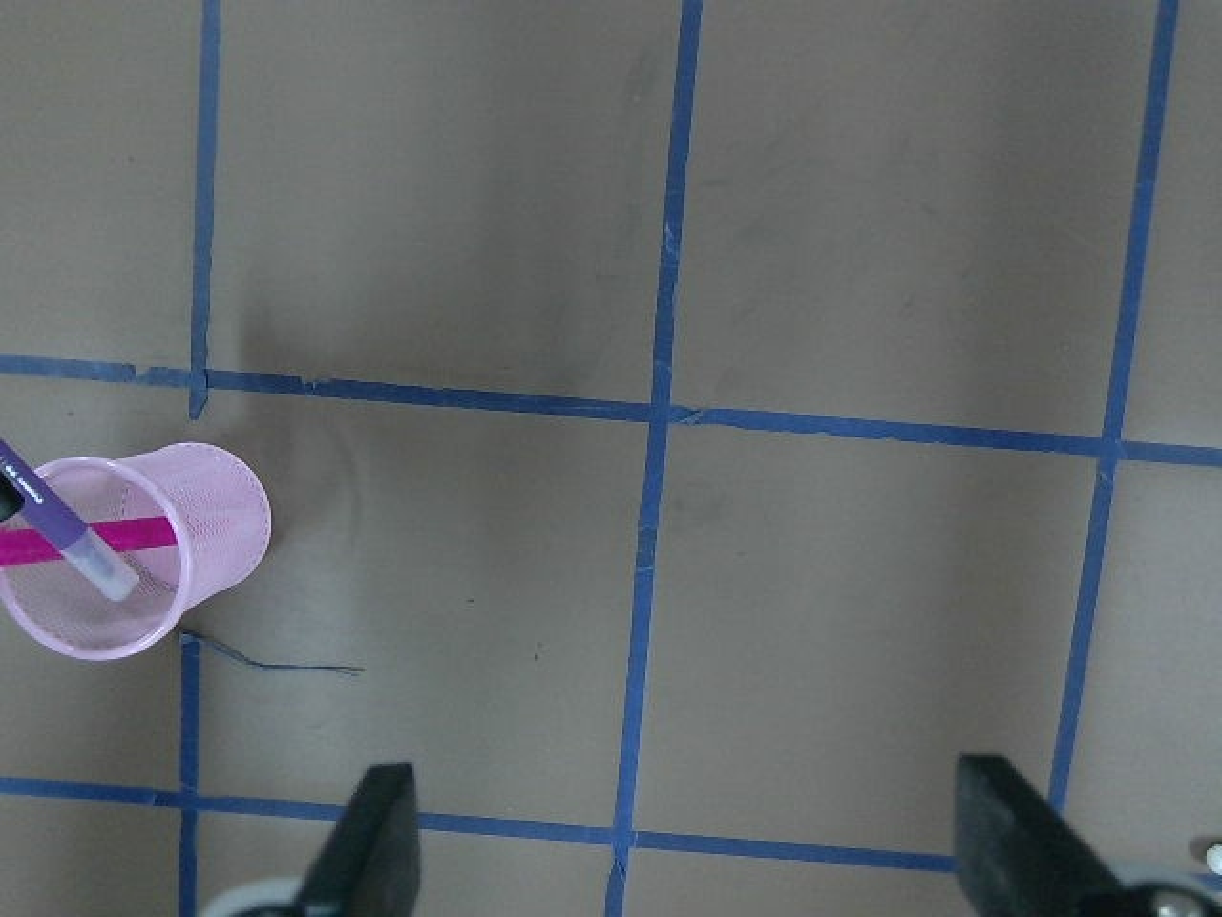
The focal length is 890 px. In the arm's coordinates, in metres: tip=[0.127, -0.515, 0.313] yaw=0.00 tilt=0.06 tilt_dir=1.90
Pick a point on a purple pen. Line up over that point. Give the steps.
Purple pen: pixel (44, 511)
Going straight down, the gripper lands at: (651, 532)
Offset right in the image ~ -0.241 m
Offset up in the image ~ 0.033 m
Image right, in the arm's axes = (cos(yaw), sin(yaw)) = (cos(0.00), sin(0.00)) = (1.000, 0.000)
Image up, in the arm's axes = (-sin(yaw), cos(yaw)) = (0.000, 1.000)
Move = offset right * image right + offset up * image up = -0.241 * (1.000, 0.000) + 0.033 * (0.000, 1.000) = (-0.241, 0.033) m
New position = tip + move = (0.127, -0.515) + (-0.241, 0.033) = (-0.114, -0.482) m
Distance to move = sqrt((-0.241)**2 + 0.033**2) = 0.243 m
Lined up before moving (within 0.02 m)? 0.243 >= 0.02, so no
